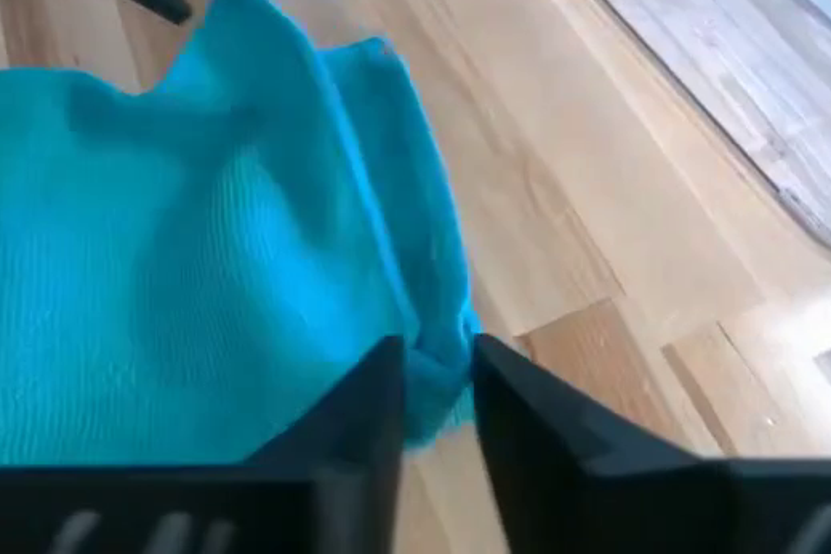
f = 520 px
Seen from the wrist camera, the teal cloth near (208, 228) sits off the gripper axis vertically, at 0.9 cm up.
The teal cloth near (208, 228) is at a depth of 16.5 cm.
